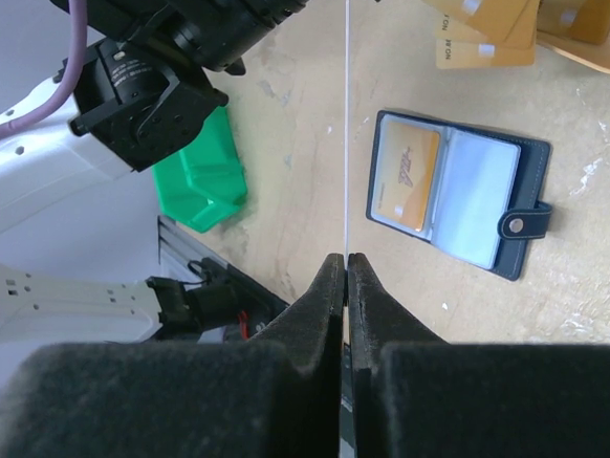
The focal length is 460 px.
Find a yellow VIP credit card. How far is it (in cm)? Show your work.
Location: (409, 143)
Endpoints: (394, 221), (412, 126)
Apparent size = sqrt((412 - 394)^2 + (221 - 126)^2) = 97 px
Actual size: about 8.4 cm
Distance from the camera = focal length * actual size / apparent size = 460 * 8.4 / 97 = 39.8 cm
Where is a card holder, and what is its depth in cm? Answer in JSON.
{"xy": [523, 222], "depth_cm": 29.4}
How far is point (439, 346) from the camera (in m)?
0.034
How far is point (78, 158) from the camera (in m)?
0.284
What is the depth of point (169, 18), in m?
0.258
